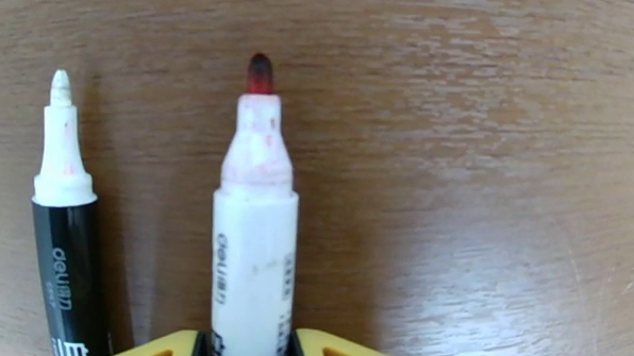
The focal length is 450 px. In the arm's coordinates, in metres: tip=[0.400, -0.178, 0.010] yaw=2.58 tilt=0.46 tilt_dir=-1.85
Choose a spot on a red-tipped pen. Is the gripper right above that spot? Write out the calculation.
Red-tipped pen: pixel (255, 241)
Where the gripper would land: (263, 342)
Offset right in the image ~ -0.001 m
Offset up in the image ~ 0.028 m
Image right, in the arm's axes = (cos(yaw), sin(yaw)) = (cos(2.58), sin(2.58)) = (-0.846, 0.533)
Image up, in the arm's axes = (-sin(yaw), cos(yaw)) = (-0.533, -0.846)
Move = offset right * image right + offset up * image up = -0.001 * (-0.846, 0.533) + 0.028 * (-0.533, -0.846) = (-0.014, -0.024) m
New position = tip + move = (0.400, -0.178) + (-0.014, -0.024) = (0.386, -0.202) m
Distance to move = sqrt((-0.014)**2 + (-0.024)**2) = 0.028 m
Lined up (within 0.02 m)? 0.028 >= 0.02, so no
